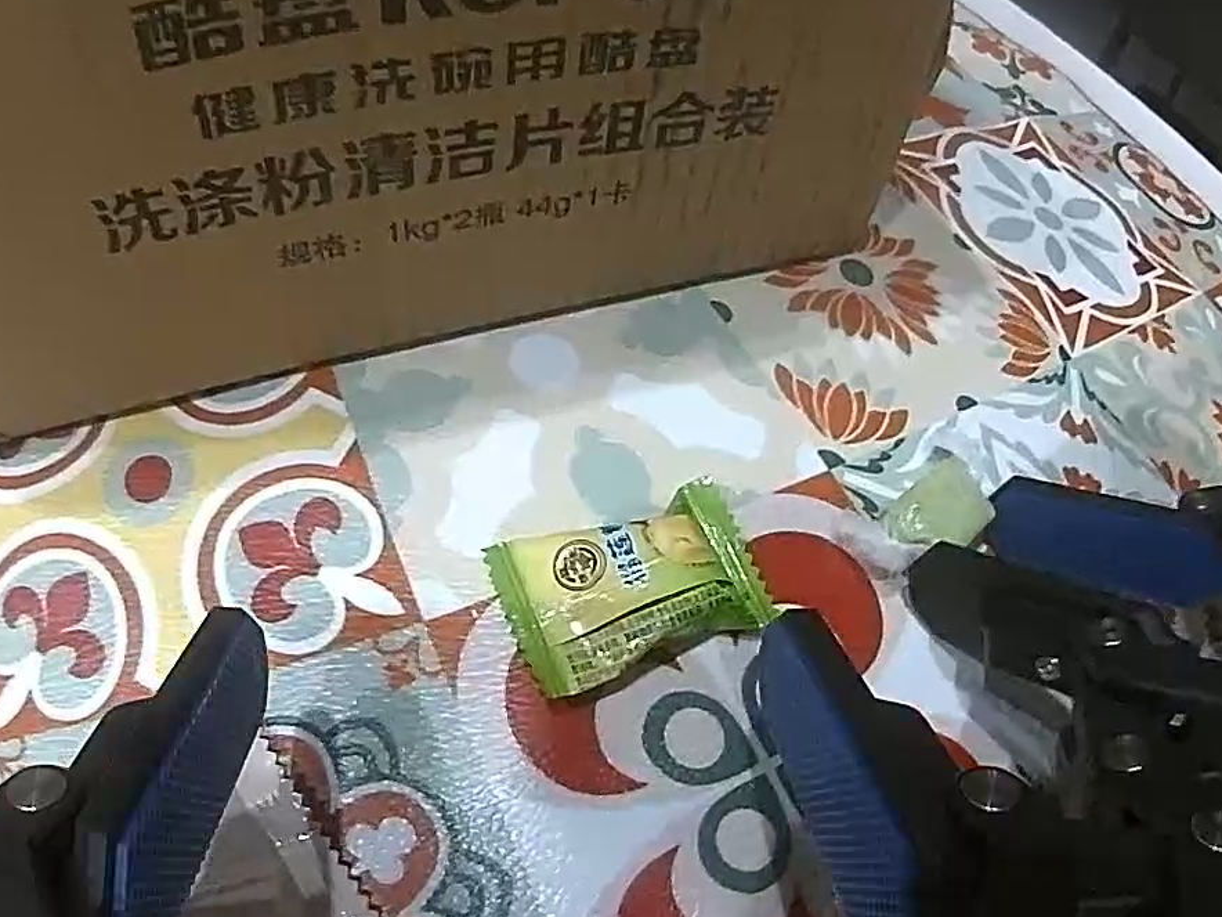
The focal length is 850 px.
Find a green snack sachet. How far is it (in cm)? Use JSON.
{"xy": [588, 599], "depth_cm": 14.5}
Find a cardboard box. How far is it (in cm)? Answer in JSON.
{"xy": [227, 6], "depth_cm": 11.2}
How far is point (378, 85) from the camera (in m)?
0.133
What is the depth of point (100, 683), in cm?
14.1
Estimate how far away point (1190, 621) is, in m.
0.148
